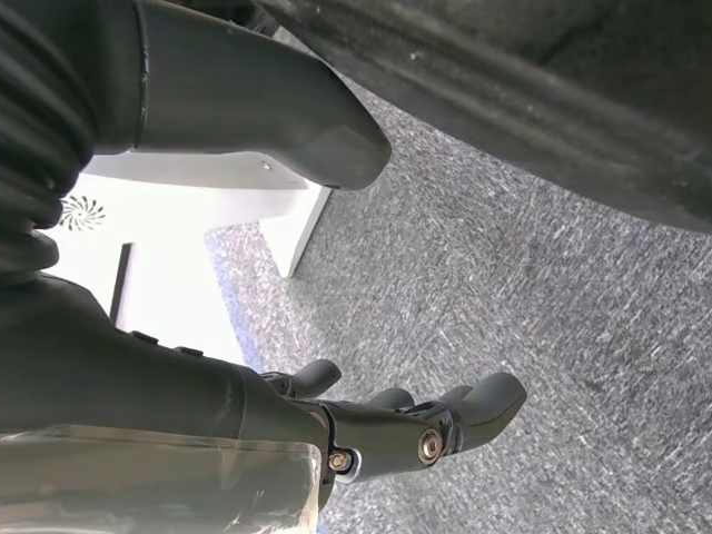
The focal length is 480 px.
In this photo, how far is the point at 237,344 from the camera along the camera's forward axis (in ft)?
3.83

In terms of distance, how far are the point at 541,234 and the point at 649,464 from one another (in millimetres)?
251

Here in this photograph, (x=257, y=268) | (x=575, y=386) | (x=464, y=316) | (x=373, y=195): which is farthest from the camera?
(x=257, y=268)

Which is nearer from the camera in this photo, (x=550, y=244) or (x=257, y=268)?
(x=550, y=244)

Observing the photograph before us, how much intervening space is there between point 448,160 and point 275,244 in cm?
47.1

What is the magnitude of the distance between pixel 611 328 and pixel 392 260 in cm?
34.8

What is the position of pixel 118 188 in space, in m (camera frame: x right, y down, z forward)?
(-0.362, -0.120, 0.759)

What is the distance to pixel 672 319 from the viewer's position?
410 mm

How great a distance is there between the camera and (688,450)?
0.40 m

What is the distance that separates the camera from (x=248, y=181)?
859 millimetres

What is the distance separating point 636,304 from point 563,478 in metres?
0.20

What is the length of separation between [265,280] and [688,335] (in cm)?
83.3

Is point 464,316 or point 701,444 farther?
point 464,316

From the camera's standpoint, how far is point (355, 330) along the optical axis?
80.0cm

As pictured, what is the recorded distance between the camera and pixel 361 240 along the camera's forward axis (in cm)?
79.8

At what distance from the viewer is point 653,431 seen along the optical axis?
41.9 centimetres

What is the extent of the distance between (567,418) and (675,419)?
107 millimetres

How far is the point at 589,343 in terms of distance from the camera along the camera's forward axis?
0.47 metres

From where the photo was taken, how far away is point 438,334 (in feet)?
2.12

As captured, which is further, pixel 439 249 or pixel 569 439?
pixel 439 249

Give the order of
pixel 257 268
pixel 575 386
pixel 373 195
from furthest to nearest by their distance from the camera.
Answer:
pixel 257 268 → pixel 373 195 → pixel 575 386

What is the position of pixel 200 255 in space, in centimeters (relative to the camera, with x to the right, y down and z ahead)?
(-43.5, -3.3, 138.7)

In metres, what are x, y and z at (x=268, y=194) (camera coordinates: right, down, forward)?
(-0.155, -0.131, 0.876)
